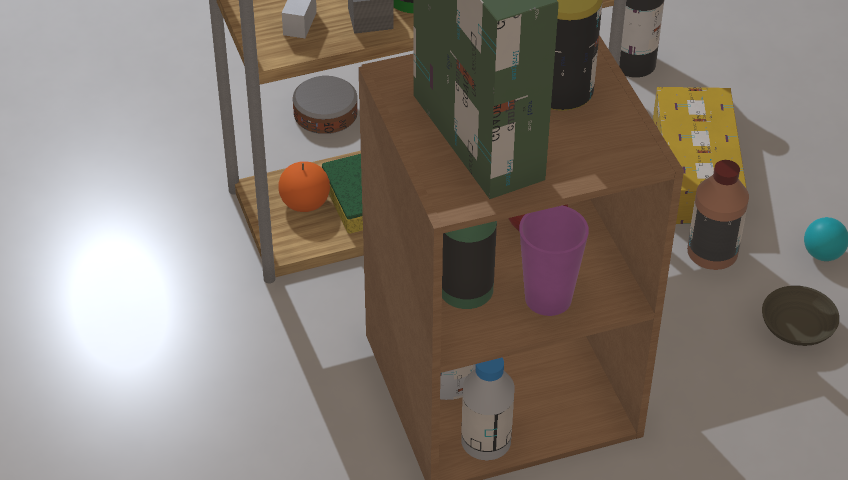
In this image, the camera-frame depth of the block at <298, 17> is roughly 194 cm.
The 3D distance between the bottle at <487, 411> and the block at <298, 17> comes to 47 cm.
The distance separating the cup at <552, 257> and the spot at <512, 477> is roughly 31 cm.
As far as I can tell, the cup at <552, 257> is 176 cm from the camera.
